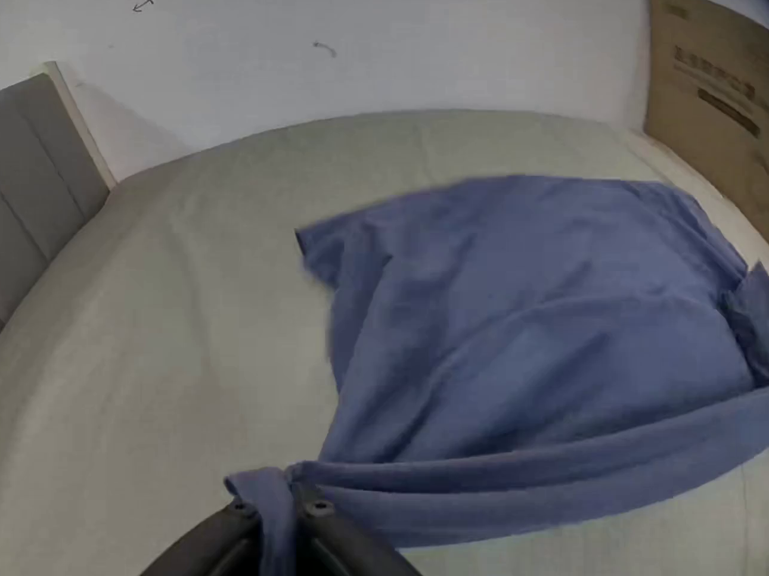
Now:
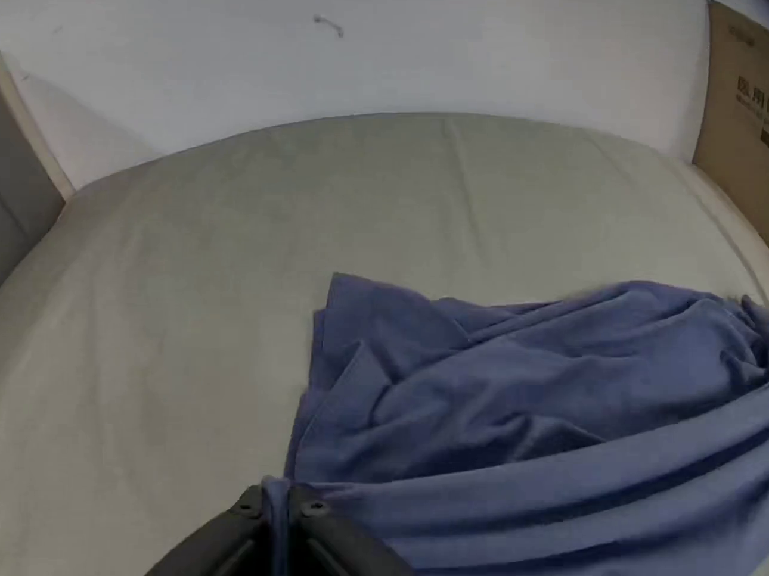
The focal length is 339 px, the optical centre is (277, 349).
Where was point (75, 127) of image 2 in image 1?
[121, 129]
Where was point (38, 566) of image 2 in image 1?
[144, 357]
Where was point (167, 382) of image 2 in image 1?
[241, 246]
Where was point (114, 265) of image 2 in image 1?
[181, 210]
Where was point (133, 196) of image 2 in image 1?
[180, 176]
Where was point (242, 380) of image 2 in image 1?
[290, 237]
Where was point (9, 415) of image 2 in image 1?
[106, 295]
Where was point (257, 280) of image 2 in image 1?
[291, 200]
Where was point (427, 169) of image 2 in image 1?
[397, 142]
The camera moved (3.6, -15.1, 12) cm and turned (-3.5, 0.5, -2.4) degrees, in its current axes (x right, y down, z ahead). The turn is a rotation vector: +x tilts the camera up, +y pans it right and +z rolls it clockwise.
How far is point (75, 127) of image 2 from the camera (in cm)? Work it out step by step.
Match in image 1: (121, 129)
Lens distortion: too large to triangulate
Estimated depth ≈ 49.6 cm
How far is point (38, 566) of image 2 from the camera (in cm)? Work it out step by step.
Match in image 1: (144, 357)
Lens distortion: too large to triangulate
Estimated depth ≈ 14.9 cm
